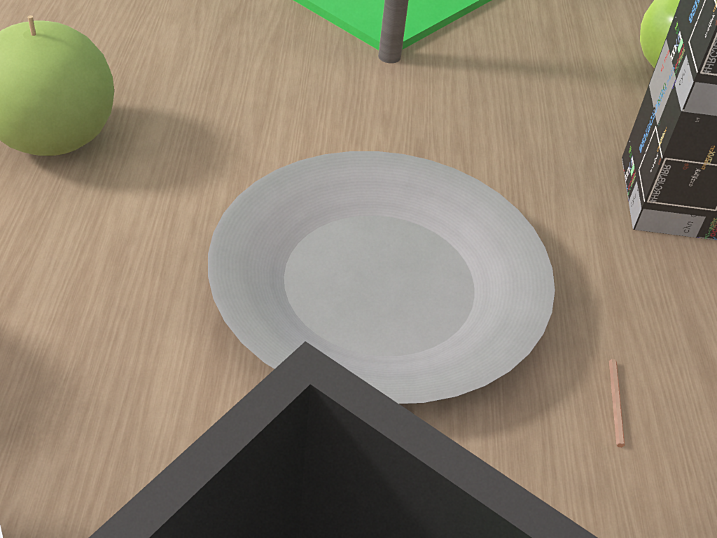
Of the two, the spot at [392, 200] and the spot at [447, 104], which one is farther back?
the spot at [447, 104]
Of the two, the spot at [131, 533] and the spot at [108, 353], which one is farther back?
the spot at [108, 353]
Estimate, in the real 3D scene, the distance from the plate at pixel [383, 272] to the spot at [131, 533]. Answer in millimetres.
294 millimeters
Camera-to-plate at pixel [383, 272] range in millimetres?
464 millimeters
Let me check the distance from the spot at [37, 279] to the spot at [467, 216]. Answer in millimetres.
218 millimeters
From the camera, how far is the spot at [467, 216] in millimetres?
487 millimeters
